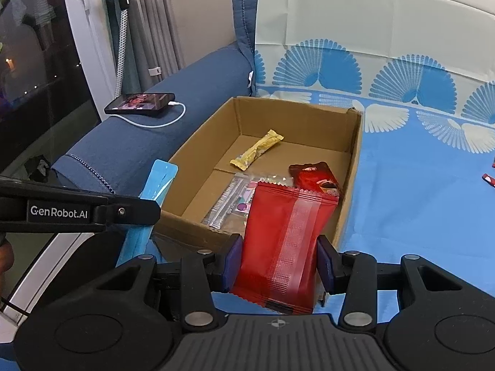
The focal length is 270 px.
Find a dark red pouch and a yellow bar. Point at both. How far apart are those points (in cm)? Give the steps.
Dark red pouch: pixel (312, 175), depth ≈ 50.8 cm
Yellow bar: pixel (258, 148), depth ≈ 55.9 cm
Offset across the image ≈ 11.9 cm
Depth offset = 55.9 - 50.8 = 5.1 cm
Distance = sqrt(offset across the image^2 + depth offset^2) = sqrt(11.9^2 + 5.1^2) = 12.9 cm
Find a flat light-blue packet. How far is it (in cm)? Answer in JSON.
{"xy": [157, 184], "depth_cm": 20.1}
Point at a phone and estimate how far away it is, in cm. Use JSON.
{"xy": [141, 103], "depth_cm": 51.1}
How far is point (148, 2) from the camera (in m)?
0.84
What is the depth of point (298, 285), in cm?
12.3
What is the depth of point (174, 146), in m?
0.52
